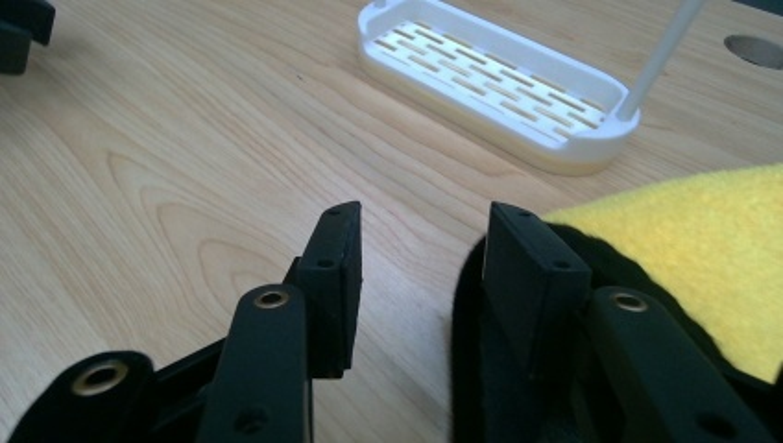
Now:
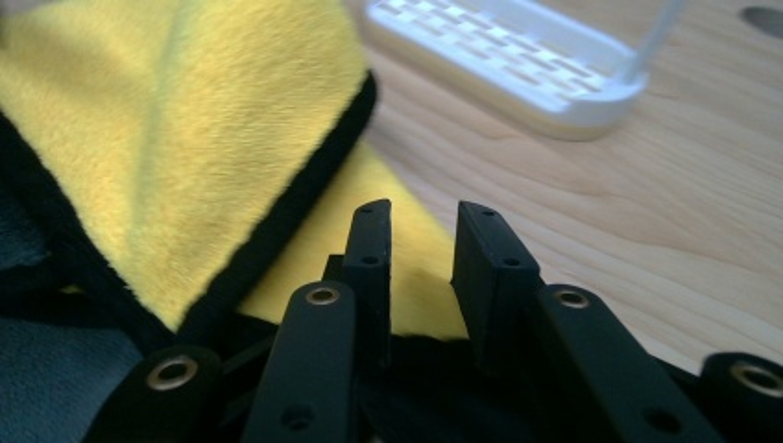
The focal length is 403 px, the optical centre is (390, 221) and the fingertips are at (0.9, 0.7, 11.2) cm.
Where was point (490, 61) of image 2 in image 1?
[487, 97]
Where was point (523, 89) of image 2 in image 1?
[521, 126]
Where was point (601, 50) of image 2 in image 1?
[595, 85]
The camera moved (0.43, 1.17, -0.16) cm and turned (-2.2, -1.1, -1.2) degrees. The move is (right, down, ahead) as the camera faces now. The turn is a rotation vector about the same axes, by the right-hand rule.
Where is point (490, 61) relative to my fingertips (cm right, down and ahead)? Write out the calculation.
Same point in image 1: (487, 97)
Lens distortion: small
Without the rotation = (487, 97) rotated by (2.2, 1.1, 1.2) degrees = (499, 81)
Disparity in y = 81 - 61 = 20 px
Pixels from centre = 81 - 221 = -140 px
Depth = (focal length · move down - pixels from centre · move ahead) / disparity = (403 · 1.17 - (-140) · (-0.16)) / 20 = (471.51 - 22.4) / 20 = 449.11 / 20 = 22.5 cm
Right of the camera = (x - centre x) · depth / focal length = (490 - 390) · 22.5 / 403 = 5.6 cm
Down from the camera = (y - centre y) · depth / focal length = (61 - 221) · 22.5 / 403 = -8.9 cm
From the fingertips = (right, down, depth) - fingertips = (5.6, -8.9, 22.5) - (0.9, 0.7, 11.2) = (4.7, -9.6, 11.3) cm
Between the fingers? no
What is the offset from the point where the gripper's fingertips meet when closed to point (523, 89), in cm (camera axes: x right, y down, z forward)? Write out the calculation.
Same point in image 1: (521, 126)
Lens distortion: small
Without the rotation = (521, 126) rotated by (2.2, 1.1, 1.2) degrees = (533, 112)
Disparity in y = 112 - 89 = 23 px
Pixels from centre = 112 - 221 = -109 px
Depth = (focal length · move down - pixels from centre · move ahead) / disparity = (403 · 1.17 - (-109) · (-0.16)) / 23 = (471.51 - 17.44) / 23 = 454.07 / 23 = 19.7 cm
Right of the camera = (x - centre x) · depth / focal length = (523 - 390) · 19.7 / 403 = 6.5 cm
Down from the camera = (y - centre y) · depth / focal length = (89 - 221) · 19.7 / 403 = -6.5 cm
From the fingertips = (right, down, depth) - fingertips = (6.5, -6.5, 19.7) - (0.9, 0.7, 11.2) = (5.6, -7.2, 8.5) cm
Between the fingers? no
